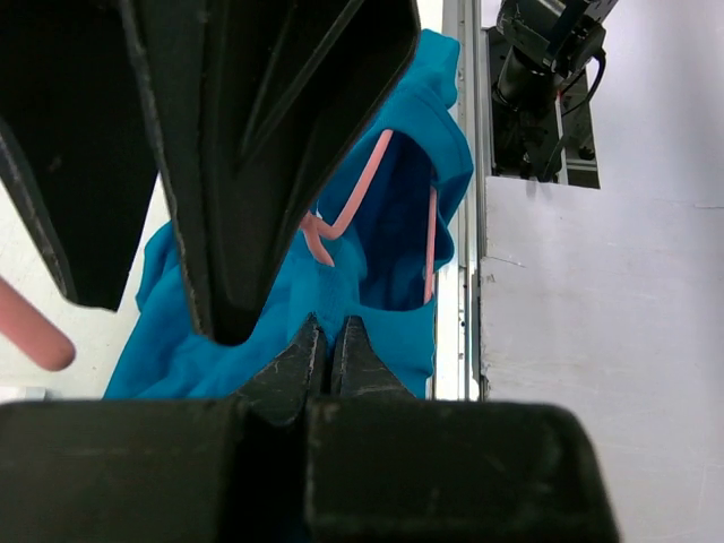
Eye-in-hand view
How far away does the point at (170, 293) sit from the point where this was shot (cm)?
37.7 cm, roughly.

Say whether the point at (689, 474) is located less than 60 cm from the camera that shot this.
yes

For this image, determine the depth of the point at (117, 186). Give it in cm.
The camera is 10.1 cm from the point at (117, 186).

